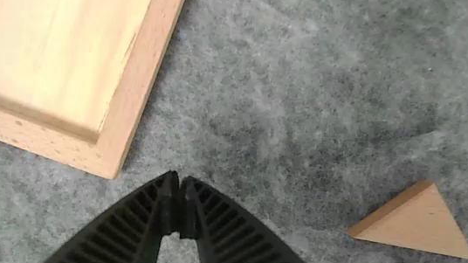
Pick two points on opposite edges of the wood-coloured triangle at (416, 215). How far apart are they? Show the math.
Actual size ~ 2.4 cm
Edges: (411, 248), (423, 181)
Apparent size = sqrt((423 - 411)**2 + (248 - 181)**2) = 68 px
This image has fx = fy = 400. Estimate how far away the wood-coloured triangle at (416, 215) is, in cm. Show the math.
Distance from the camera = focal length * actual size / apparent size = 400 * 2.4 / 68 = 14.1 cm
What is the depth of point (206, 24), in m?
0.141
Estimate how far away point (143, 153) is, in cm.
14.3
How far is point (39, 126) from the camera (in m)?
0.129
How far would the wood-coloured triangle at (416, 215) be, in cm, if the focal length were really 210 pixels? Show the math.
Distance from the camera = focal length * actual size / apparent size = 210 * 2.4 / 68 = 7.4 cm
